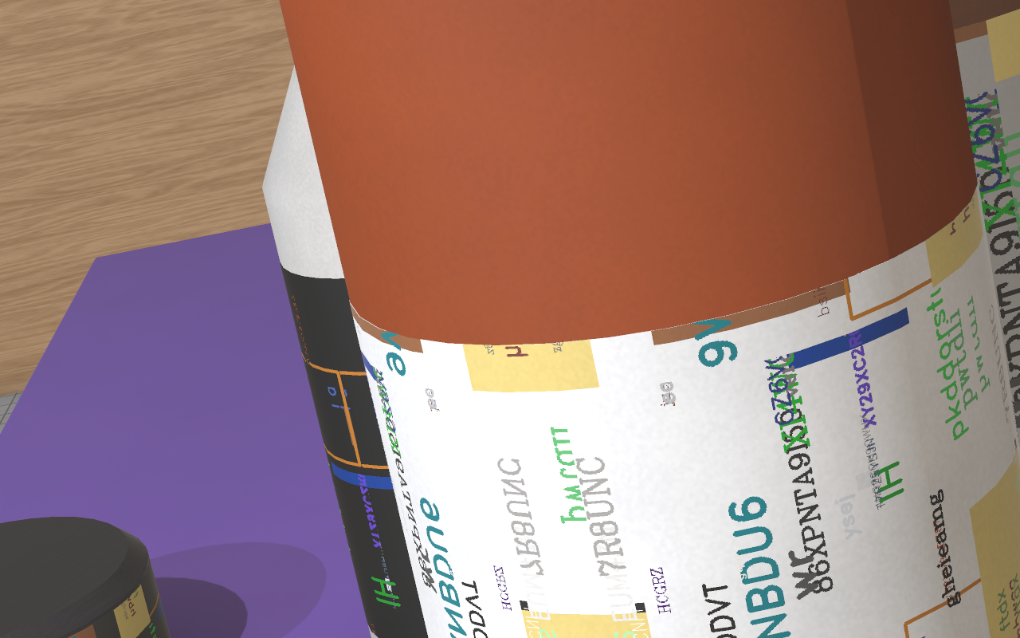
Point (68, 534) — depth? 0.650 meters
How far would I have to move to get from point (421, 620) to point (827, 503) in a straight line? 0.264 meters
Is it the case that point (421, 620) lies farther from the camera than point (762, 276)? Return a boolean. True
